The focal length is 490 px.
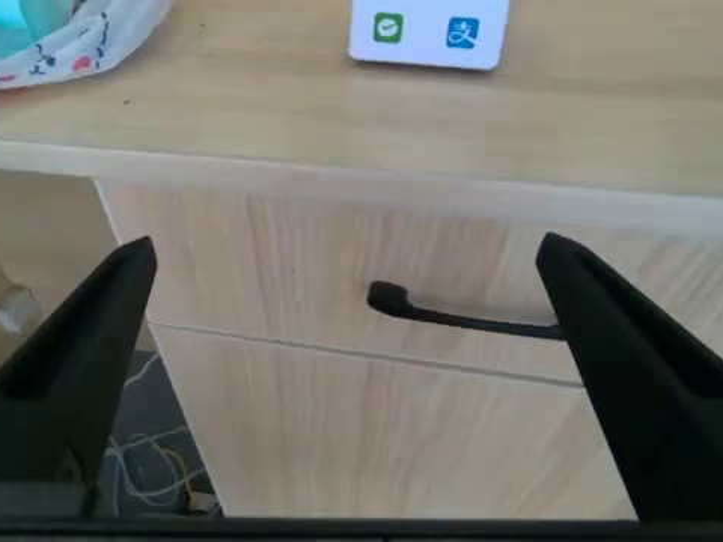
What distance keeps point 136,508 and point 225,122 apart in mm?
1024

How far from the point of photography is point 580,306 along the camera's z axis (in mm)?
110

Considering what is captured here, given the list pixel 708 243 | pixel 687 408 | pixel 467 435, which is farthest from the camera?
pixel 467 435

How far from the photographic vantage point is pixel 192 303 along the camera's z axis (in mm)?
303

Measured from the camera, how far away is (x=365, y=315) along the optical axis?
29.4 cm

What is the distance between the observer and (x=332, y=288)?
27.9 cm

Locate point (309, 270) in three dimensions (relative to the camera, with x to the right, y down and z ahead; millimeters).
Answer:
(-29, 0, 269)

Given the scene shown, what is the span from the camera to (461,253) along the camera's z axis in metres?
0.251

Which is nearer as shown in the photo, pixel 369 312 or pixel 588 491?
pixel 369 312

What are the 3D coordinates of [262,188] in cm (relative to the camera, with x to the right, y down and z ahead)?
(-5.0, -4.0, 24.2)

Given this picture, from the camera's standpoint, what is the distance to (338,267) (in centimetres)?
26.6

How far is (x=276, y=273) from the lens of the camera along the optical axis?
0.898 ft

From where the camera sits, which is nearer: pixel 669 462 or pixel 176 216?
pixel 669 462

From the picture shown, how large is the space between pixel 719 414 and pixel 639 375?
1.4cm

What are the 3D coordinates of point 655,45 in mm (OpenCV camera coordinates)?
(199, -153, 353)

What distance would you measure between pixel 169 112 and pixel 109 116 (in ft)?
0.112

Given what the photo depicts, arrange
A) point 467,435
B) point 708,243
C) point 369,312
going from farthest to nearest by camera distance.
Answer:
1. point 467,435
2. point 369,312
3. point 708,243

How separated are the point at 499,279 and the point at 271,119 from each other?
15.2 centimetres

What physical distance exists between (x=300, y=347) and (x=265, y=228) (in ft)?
0.346

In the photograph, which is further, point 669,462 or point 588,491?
point 588,491

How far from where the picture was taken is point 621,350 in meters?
0.096

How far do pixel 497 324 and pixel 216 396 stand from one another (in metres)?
0.237

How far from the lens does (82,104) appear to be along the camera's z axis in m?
0.276
